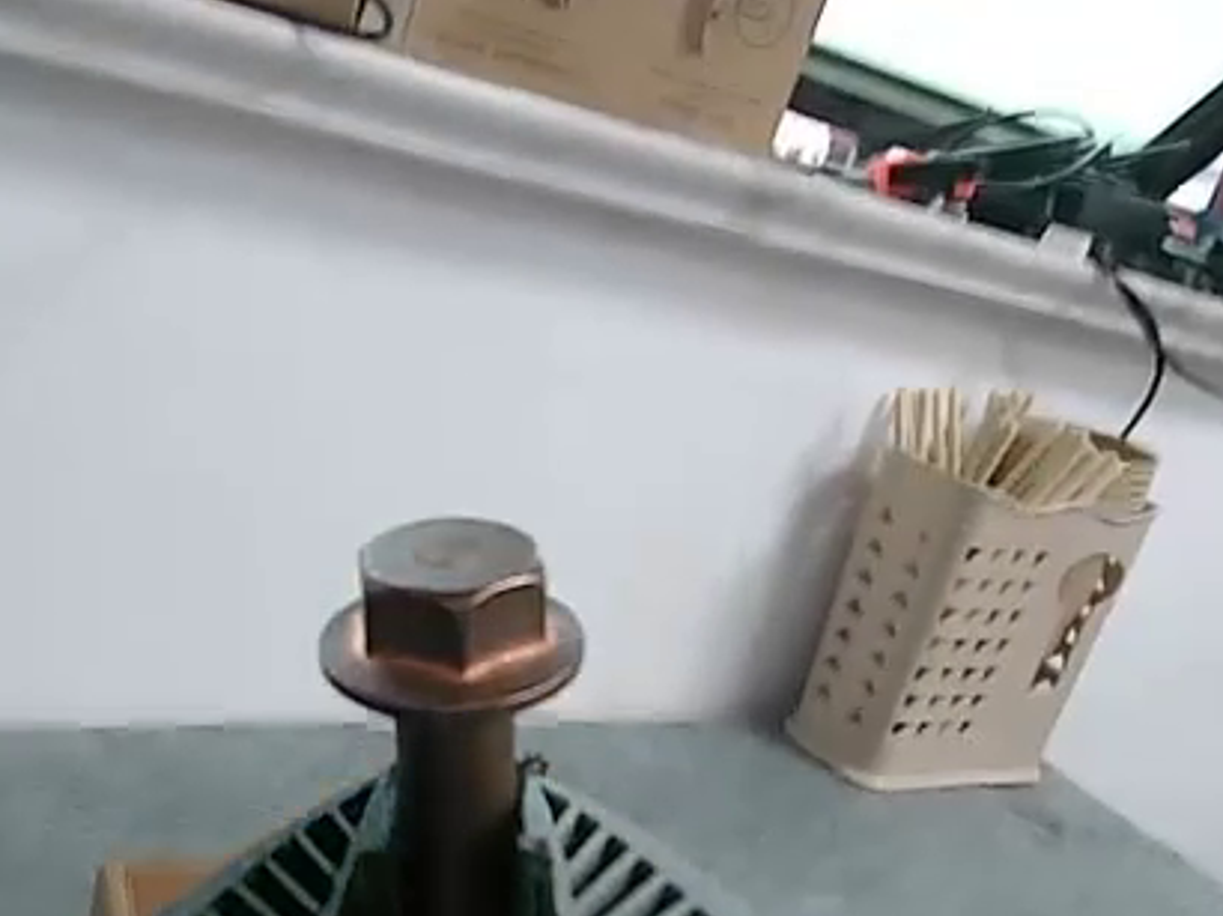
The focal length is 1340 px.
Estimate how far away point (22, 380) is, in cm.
49.5
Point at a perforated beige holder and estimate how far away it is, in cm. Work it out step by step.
Position in the image: (976, 598)
Edge pixels: (913, 786), (1011, 501)
Apparent size = √((1011 − 913)² + (786 − 501)²) = 301 px
Actual size ≈ 16.7 cm
Distance = focal length × actual size / apparent size = 1340 × 16.7 / 301 = 74.3 cm
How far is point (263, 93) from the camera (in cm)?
48.8
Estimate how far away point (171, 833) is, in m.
0.49
